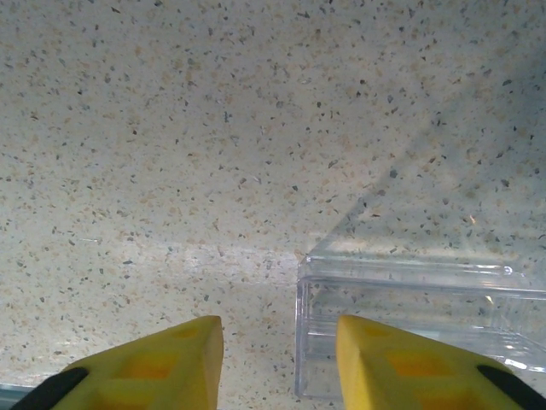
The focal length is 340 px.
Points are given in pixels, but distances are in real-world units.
Between the spot at pixel <221, 92> and the spot at pixel <244, 36>, the distance is 1.0 in.
From the lens, the spot at pixel <442, 110> is about 5.8 in away.
The z-distance from the camera to the spot at pixel <294, 213> is 6.6 in.
In this image, the depth of the spot at pixel <121, 369> is roughly 2.6 in.
The spot at pixel <96, 162> sits 6.8 in from the camera.
The depth offset of the spot at pixel <49, 191> relative to the spot at pixel <244, 36> is 1.3 in.
The camera's distance to the spot at pixel <221, 92> comes out to 6.1 in.
